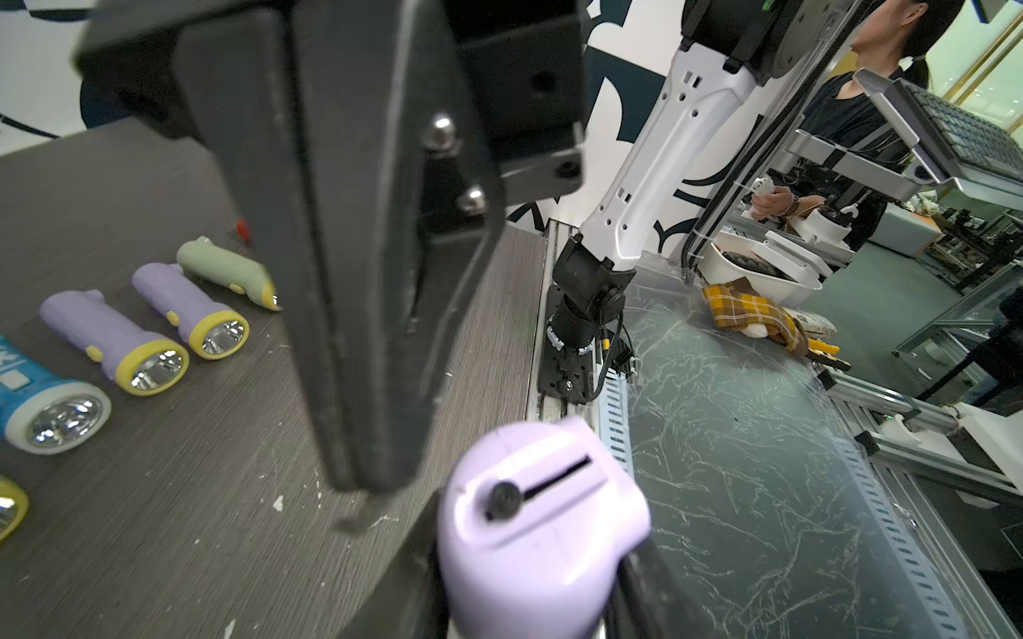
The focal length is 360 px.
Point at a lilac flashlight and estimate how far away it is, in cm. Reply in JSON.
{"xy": [545, 513], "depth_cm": 6.4}
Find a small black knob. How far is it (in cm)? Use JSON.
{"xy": [506, 496], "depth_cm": 6.5}
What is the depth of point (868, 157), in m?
0.585
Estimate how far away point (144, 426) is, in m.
0.296
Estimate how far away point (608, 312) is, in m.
0.423
